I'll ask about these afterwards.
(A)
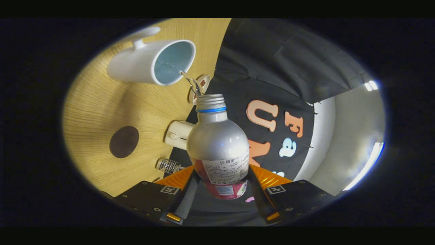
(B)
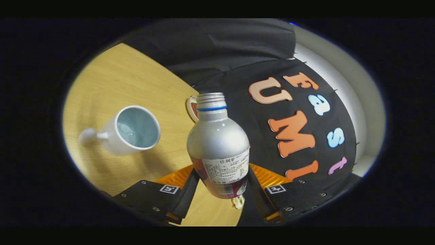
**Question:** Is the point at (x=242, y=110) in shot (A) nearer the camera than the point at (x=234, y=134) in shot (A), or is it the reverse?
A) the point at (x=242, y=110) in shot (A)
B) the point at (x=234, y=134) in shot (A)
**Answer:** B

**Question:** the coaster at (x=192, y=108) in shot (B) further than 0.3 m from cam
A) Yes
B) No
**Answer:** A

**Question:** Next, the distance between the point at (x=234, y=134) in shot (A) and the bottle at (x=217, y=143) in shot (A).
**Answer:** 0.018 m

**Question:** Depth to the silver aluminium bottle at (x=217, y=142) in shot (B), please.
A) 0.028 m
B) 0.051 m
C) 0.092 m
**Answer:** C

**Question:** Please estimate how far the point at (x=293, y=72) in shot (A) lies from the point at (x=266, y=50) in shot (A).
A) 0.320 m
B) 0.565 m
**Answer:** A

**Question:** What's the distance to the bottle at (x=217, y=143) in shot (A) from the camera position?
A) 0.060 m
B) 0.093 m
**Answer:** B

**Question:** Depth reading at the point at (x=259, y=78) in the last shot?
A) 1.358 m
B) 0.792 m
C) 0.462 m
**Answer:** B

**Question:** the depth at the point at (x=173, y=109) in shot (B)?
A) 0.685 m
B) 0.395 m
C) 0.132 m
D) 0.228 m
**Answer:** B

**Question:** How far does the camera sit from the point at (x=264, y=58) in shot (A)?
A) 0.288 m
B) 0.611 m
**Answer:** B

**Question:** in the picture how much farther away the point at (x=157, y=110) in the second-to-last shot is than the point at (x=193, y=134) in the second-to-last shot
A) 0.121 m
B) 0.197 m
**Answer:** B

